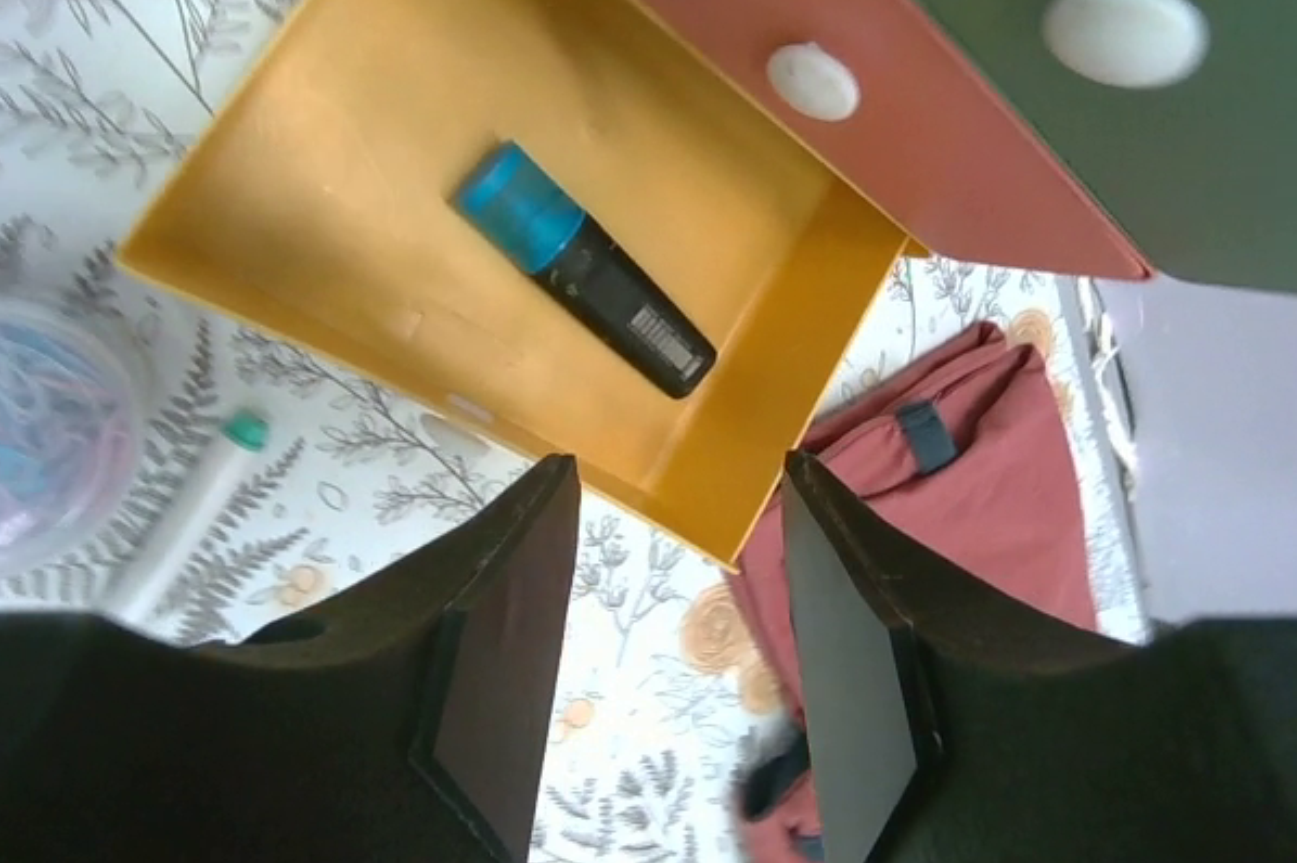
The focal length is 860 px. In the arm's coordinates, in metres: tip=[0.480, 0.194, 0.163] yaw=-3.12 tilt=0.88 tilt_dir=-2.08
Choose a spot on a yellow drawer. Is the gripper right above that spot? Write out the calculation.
Yellow drawer: at (456, 33)
Where the gripper would land: (449, 366)
Gap right in the picture ≈ 0.005 m
Gap up in the picture ≈ 0.101 m
Picture right, in the arm's axes = (cos(yaw), sin(yaw)) = (cos(-3.12), sin(-3.12)) = (-1.000, -0.022)
Picture up, in the arm's axes = (-sin(yaw), cos(yaw)) = (0.022, -1.000)
Move = gap right × picture right + gap up × picture up = 0.005 × (-1.000, -0.022) + 0.101 × (0.022, -1.000) = (-0.003, -0.101) m
New position = tip + move = (0.480, 0.194) + (-0.003, -0.101) = (0.477, 0.093) m
Distance to move = √((-0.003)² + (-0.101)²) = 0.101 m
Lined up (within 0.02 m)? 0.101 ≥ 0.02, so no
